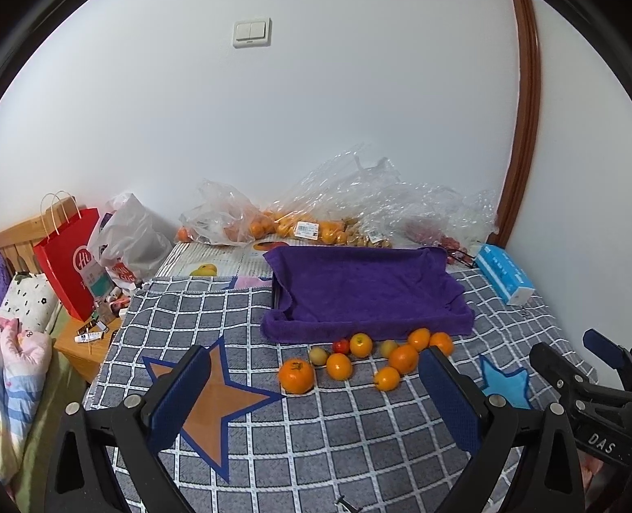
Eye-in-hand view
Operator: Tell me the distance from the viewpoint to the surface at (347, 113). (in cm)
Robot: 53.2 centimeters
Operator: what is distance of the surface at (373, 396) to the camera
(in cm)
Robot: 26.7 centimeters
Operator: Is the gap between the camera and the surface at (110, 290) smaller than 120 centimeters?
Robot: yes
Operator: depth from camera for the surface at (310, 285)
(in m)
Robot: 0.441 meters
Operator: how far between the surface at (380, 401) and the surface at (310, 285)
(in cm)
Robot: 23.6 centimeters
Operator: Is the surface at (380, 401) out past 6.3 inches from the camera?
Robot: yes
